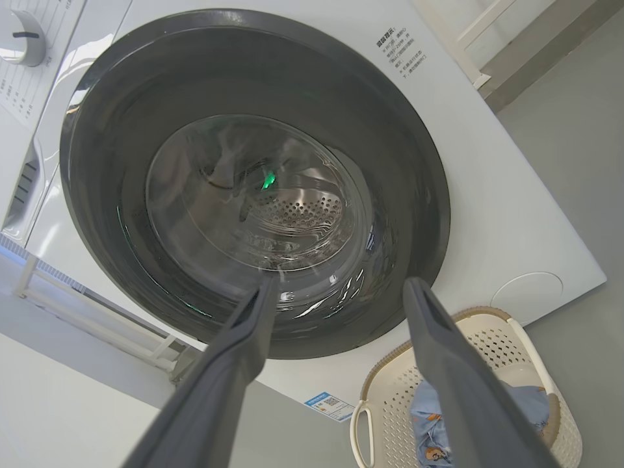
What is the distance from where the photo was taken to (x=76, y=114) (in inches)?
13.00

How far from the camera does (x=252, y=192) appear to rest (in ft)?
1.493

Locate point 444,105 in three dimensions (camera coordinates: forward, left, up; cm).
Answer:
(32.2, -13.7, 13.3)

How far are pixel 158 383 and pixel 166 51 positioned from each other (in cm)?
156.5

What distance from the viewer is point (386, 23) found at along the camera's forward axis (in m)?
0.289

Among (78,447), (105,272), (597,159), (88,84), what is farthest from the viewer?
(78,447)

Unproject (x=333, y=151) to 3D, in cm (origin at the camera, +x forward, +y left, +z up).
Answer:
(34.2, -2.3, 8.8)

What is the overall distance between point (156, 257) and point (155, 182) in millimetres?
114

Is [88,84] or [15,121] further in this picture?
[15,121]

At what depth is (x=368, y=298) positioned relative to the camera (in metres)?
0.429

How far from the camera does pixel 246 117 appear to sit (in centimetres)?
34.9

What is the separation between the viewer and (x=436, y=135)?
1.115ft

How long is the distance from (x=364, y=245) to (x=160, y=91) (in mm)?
287

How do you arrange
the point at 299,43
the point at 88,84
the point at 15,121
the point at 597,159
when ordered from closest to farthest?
the point at 299,43
the point at 88,84
the point at 15,121
the point at 597,159

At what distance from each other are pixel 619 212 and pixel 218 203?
645mm

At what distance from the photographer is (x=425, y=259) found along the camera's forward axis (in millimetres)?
376

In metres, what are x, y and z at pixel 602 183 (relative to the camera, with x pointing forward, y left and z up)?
(0.554, -0.538, 0.094)

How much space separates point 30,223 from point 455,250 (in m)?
0.583

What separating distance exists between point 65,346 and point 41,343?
0.093 m

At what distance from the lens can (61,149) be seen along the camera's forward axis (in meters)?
0.356

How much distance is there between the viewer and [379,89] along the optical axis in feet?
0.912

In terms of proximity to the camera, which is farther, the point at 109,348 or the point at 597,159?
the point at 109,348

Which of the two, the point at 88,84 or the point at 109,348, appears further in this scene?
the point at 109,348
